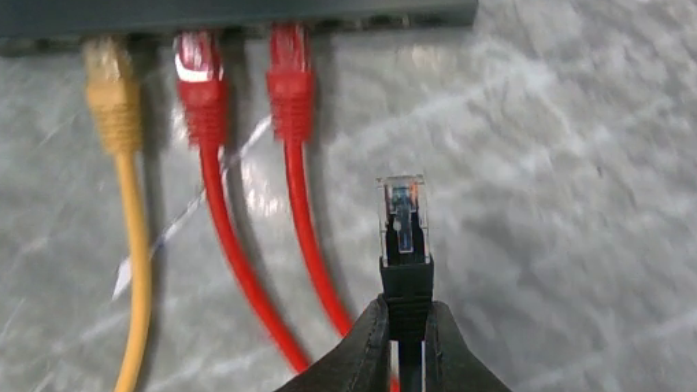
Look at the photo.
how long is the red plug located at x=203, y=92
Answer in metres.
0.034 m.
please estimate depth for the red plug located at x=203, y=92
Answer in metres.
0.164 m.
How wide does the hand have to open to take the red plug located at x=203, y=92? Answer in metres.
0.014 m.
